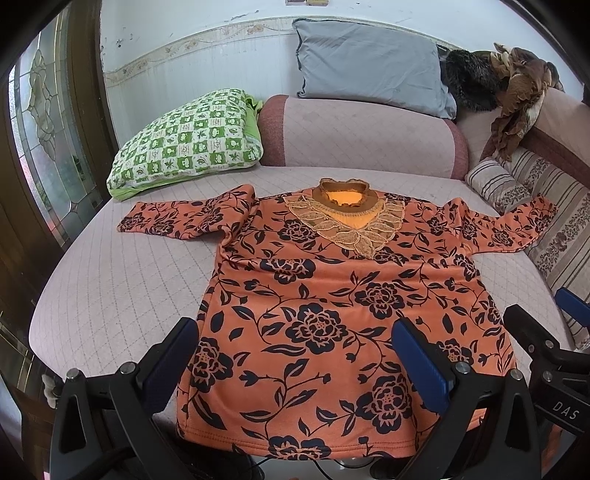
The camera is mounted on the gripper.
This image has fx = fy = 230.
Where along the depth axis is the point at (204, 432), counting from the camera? It's roughly 0.177 m from the lens.
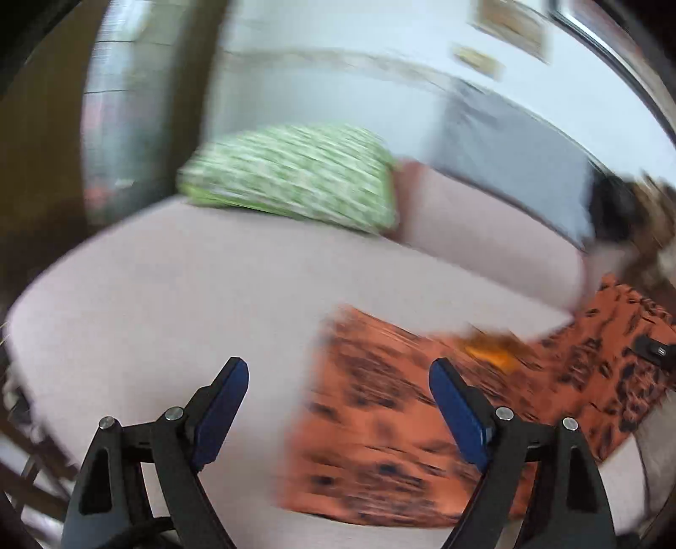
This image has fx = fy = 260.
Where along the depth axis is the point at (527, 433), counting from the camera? It's roughly 0.057 m from the lens.
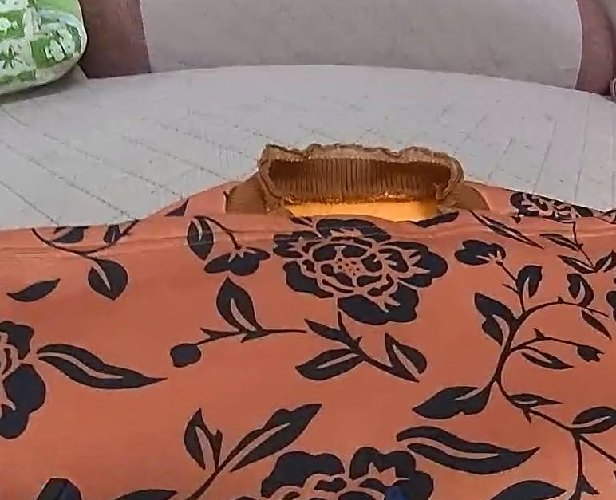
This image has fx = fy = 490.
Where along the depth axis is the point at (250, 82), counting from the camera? It's roughly 0.503 m from the lens.
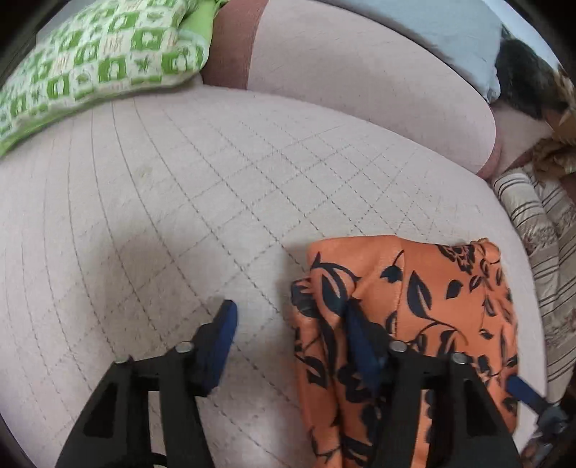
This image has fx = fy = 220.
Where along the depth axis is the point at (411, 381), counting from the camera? It's roughly 0.054 m from the lens.
